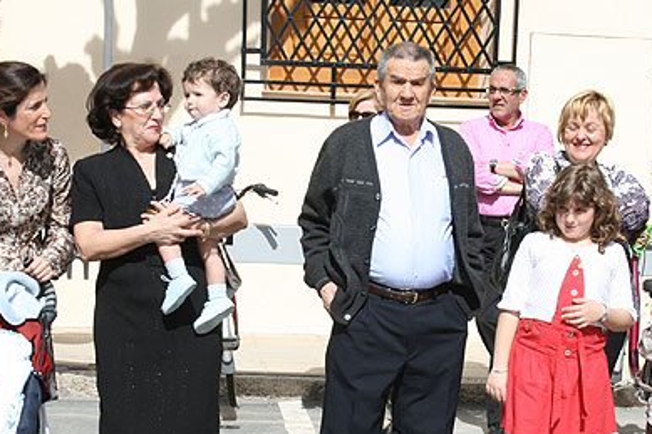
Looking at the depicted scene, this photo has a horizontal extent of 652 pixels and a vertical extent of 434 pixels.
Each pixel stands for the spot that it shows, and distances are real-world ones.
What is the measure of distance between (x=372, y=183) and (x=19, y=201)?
1393mm

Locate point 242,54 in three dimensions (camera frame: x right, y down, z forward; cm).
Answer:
(-66, -128, 1100)

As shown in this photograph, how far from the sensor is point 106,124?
562 centimetres

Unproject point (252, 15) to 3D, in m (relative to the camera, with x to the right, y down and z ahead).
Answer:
(-0.58, -1.59, 11.03)

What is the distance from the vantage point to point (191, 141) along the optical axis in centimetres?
565

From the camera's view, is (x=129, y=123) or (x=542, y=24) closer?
(x=129, y=123)

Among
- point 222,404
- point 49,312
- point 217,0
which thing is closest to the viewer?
point 49,312

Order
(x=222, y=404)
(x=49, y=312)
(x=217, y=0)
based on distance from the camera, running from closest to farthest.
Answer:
(x=49, y=312)
(x=222, y=404)
(x=217, y=0)

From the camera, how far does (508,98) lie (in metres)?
8.30

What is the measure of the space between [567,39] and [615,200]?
559 cm

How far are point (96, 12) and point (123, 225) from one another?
18.8ft

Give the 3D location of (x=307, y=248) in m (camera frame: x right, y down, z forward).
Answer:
(-0.08, 0.13, 5.70)

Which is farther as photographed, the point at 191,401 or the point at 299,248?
the point at 299,248

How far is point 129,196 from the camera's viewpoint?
5.50 metres

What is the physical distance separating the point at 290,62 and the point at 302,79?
35 centimetres

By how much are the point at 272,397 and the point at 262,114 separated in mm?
2572

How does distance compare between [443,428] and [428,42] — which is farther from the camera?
[428,42]

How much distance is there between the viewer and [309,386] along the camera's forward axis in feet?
31.1

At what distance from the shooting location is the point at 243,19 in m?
10.9

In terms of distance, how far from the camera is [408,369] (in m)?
5.64

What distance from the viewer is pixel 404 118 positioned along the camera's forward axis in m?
5.60

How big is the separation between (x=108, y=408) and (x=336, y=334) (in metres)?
0.95

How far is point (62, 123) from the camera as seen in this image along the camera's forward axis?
10979mm
